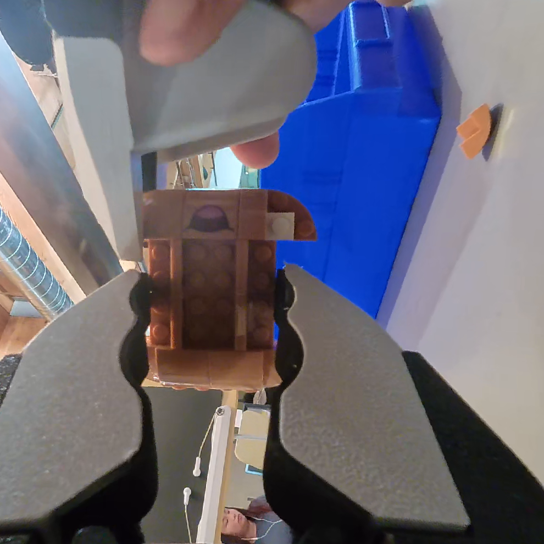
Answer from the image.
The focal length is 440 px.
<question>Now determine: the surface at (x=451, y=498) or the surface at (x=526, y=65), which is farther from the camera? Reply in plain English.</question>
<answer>It would be the surface at (x=526, y=65).</answer>
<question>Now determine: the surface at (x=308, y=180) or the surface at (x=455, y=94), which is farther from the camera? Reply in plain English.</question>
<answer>It would be the surface at (x=308, y=180).</answer>
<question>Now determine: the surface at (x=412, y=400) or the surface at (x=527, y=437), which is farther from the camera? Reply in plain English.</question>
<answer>It would be the surface at (x=527, y=437).</answer>
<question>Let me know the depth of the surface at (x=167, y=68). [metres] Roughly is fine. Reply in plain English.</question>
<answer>0.10m, roughly.</answer>
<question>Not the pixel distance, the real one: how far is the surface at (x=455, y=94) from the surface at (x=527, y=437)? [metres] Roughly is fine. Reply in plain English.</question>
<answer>Just about 0.18m.</answer>
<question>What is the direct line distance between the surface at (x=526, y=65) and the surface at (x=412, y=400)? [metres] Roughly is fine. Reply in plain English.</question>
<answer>0.15m</answer>
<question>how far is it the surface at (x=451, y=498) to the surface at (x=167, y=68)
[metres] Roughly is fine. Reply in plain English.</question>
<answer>Just about 0.10m.</answer>
